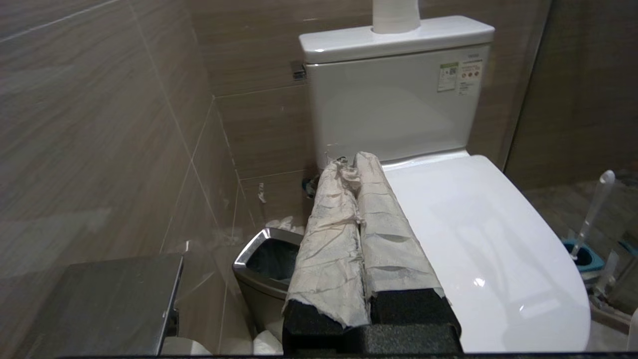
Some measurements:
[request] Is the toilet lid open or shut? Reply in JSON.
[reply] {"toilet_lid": "shut"}
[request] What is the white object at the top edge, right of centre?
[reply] a roll of toilet paper
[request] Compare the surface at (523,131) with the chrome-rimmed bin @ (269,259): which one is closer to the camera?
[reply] The chrome-rimmed bin @ (269,259)
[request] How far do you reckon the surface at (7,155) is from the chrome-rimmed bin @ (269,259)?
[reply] Around 700 mm
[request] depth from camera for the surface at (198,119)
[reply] Around 780 mm
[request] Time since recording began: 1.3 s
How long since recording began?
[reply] 1.3 s
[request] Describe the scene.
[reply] A gripper with two fingers wrapped in pale, wrinkled tape reaches into a tiled bathroom. Ahead is a white toilet with a roll on its tank, and a small bin stands to its left. A brush with a white handle is off to the right.
